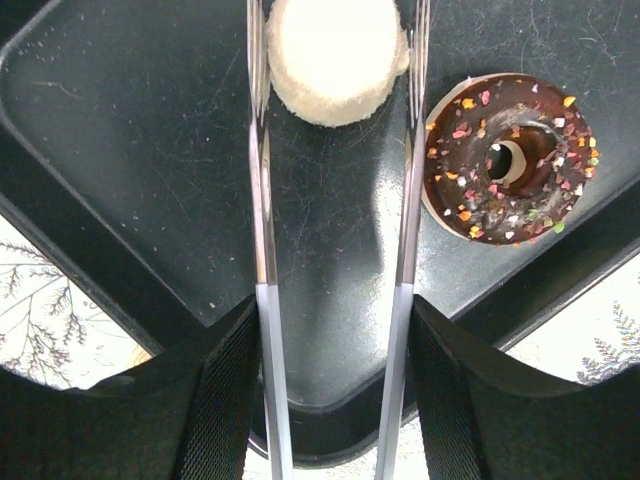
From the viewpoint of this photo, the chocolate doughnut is 18.0 cm away.
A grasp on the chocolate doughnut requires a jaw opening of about 6.7 cm.
